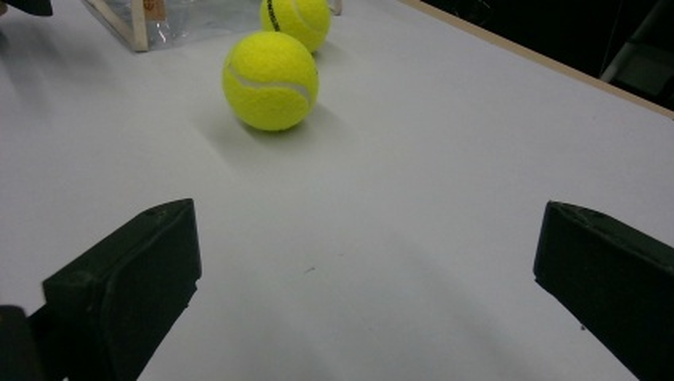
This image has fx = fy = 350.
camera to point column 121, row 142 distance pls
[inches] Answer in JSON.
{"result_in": 9.1}
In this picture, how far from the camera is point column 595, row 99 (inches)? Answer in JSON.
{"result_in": 14.2}
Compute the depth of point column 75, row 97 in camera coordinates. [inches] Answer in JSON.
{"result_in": 10.2}
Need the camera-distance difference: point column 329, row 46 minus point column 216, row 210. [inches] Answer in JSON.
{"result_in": 6.7}
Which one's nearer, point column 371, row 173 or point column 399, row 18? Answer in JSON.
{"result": "point column 371, row 173"}
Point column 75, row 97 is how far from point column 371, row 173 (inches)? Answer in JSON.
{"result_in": 9.1}
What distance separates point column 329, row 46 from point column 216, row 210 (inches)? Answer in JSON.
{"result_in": 9.7}
